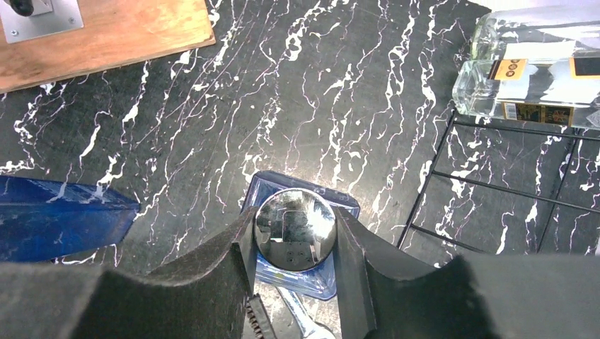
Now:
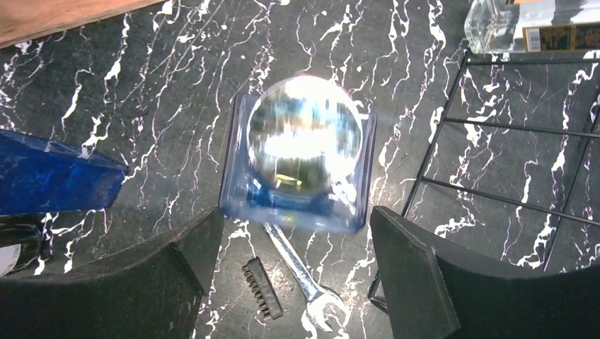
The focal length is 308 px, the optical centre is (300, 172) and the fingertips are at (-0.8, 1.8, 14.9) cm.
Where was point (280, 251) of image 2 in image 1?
[280, 289]
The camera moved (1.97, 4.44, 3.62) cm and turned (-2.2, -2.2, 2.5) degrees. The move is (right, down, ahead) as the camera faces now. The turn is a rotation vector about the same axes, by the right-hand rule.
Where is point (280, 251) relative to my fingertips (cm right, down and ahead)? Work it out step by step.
Same point in image 1: (280, 289)
Lens distortion: small
Corrected for the turn = (280, 289) rotated by (2.2, 2.2, -2.5) degrees = (297, 276)
Parallax in y = 276 - 251 = 25 px
Pixels from centre = 276 - 172 = 104 px
Depth = (focal length * move down - pixels from centre * move ahead) / parallax = (308 * 4.44 - 104 * 3.62) / 25 = (1367.52 - 376.48) / 25 = 991.04 / 25 = 39.6 cm
Right of the camera = (x - centre x) * depth / focal length = (280 - 300) * 39.6 / 308 = -2.6 cm
Down from the camera = (y - centre y) * depth / focal length = (251 - 172) * 39.6 / 308 = 10.2 cm
From the fingertips = (right, down, depth) - fingertips = (-2.6, 10.2, 39.6) - (-0.8, 1.8, 14.9) = (-1.8, 8.4, 24.7) cm
Would the fingertips close on that exact spot? no
